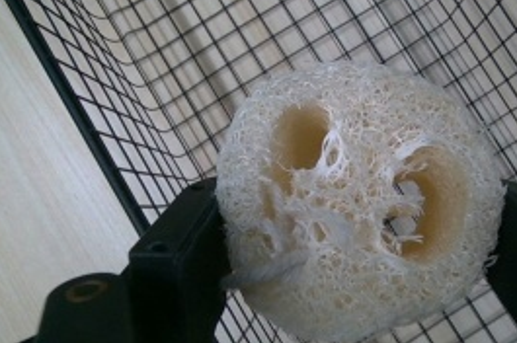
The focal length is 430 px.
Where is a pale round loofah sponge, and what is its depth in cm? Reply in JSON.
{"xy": [361, 190], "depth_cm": 7.3}
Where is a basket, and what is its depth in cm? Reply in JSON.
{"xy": [160, 20], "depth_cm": 20.8}
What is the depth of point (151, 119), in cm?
20.5
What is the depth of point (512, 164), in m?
0.200
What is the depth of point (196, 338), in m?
0.073
